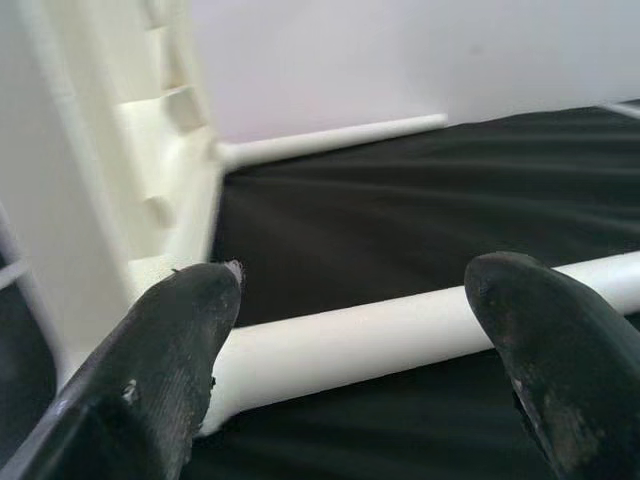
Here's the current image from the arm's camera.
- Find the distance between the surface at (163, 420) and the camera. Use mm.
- The surface at (163, 420) sits about 62 mm away.
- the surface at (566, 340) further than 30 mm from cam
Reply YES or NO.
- YES
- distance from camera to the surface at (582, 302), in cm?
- About 6.8 cm.
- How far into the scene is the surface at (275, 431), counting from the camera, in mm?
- The surface at (275, 431) sits about 190 mm away.
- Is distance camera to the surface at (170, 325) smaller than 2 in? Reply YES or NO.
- NO
